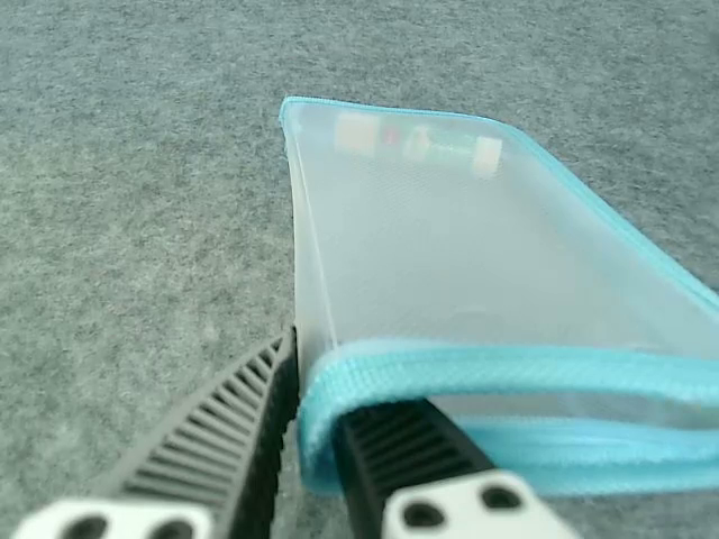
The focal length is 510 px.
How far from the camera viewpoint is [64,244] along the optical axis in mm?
221

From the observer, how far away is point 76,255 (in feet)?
0.717

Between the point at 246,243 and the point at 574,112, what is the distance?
0.622ft

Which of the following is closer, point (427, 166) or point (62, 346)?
point (62, 346)

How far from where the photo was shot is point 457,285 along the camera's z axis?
0.206 meters

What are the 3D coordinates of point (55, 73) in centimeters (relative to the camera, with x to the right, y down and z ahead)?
(-17.0, -11.1, 28.4)

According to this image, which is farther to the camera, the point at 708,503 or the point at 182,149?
the point at 182,149

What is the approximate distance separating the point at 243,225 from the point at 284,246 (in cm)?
2.3

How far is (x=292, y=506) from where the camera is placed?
0.169 metres

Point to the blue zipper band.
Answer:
[371,376]

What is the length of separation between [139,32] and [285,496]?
284 millimetres

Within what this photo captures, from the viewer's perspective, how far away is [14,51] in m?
0.294

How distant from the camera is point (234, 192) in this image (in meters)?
0.238

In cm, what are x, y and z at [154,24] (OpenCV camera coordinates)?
(-12.7, -15.4, 31.6)

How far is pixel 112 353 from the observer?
196mm

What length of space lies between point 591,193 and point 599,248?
38 millimetres

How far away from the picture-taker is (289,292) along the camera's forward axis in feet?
0.689
